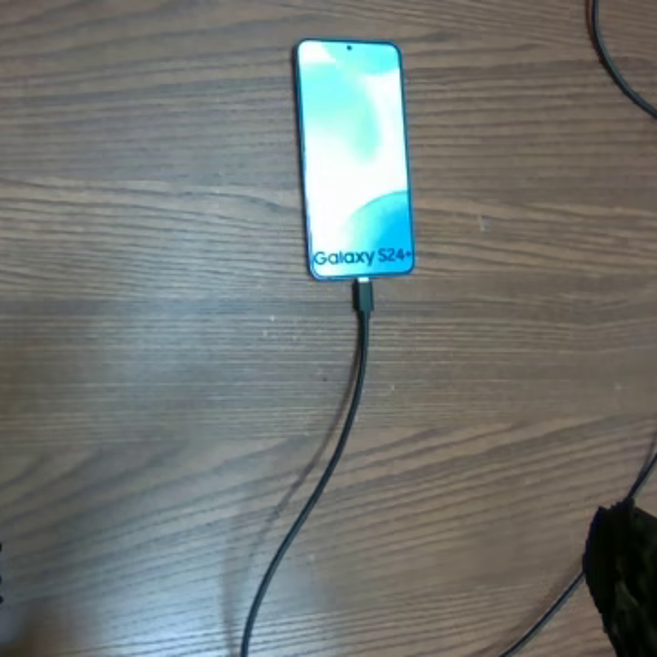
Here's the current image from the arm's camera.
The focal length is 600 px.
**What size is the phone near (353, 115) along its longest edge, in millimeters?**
156 mm

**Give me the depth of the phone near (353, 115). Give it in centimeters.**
39 cm

